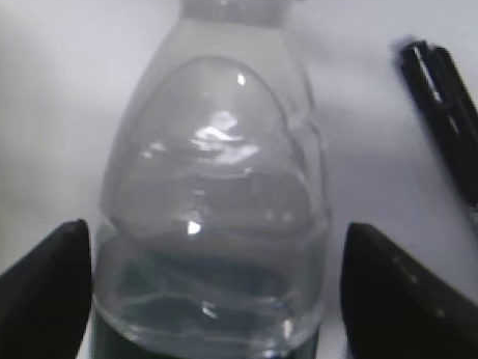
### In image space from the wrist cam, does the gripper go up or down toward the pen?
up

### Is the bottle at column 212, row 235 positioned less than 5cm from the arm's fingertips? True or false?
true

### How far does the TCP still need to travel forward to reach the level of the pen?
3.5cm

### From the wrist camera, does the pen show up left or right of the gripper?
right

